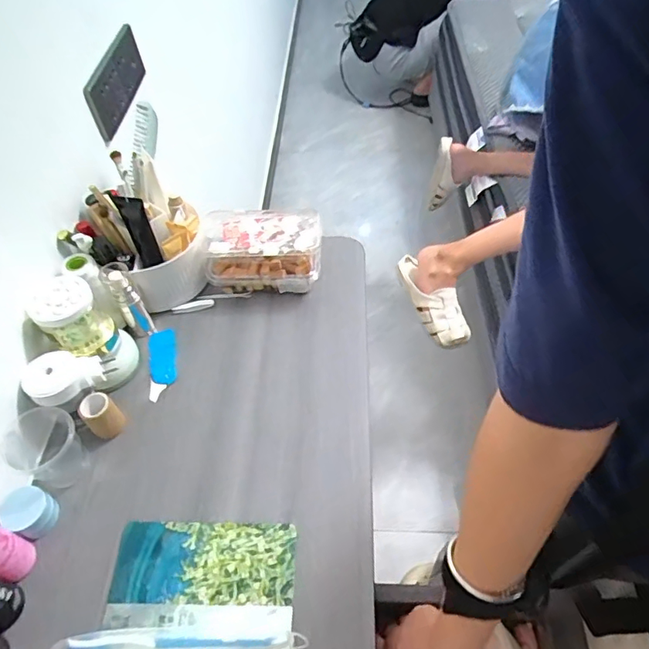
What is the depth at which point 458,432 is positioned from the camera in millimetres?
1389

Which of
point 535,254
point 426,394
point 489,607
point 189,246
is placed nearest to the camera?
point 535,254

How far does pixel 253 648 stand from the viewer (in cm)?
41.2

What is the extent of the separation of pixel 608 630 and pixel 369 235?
1620 millimetres

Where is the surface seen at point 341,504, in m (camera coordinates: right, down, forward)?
(0.017, 0.179, 0.498)

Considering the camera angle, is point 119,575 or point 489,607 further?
point 119,575

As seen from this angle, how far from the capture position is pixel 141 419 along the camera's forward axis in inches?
22.36

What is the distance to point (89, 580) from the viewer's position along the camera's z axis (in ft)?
1.536

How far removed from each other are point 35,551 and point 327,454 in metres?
0.297

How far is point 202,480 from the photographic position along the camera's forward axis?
1.729 ft

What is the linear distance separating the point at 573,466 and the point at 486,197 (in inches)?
43.22

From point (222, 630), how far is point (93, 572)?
0.141m

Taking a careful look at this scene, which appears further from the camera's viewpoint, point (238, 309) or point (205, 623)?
point (238, 309)

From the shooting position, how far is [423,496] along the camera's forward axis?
1258 mm

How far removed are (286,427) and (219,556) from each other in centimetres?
15.2

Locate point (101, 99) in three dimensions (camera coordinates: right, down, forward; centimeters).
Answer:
(-30.3, -30.7, 68.1)

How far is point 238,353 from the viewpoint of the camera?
2.054 feet

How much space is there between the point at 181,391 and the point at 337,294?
0.776ft

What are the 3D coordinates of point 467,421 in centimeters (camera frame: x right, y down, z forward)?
(40.3, 27.2, 140.5)

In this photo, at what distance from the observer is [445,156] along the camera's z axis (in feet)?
4.297

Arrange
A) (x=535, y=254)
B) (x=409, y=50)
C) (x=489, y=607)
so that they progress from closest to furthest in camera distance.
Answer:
(x=535, y=254)
(x=489, y=607)
(x=409, y=50)

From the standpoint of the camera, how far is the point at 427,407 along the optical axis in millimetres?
1435
